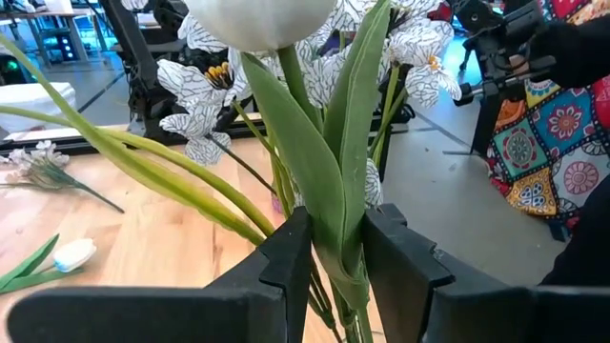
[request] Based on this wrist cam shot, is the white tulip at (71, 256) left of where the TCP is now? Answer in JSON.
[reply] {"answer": true}
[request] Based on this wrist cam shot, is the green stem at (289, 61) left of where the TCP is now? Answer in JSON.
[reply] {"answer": true}
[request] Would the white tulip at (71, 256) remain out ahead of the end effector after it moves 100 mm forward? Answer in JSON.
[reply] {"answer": true}
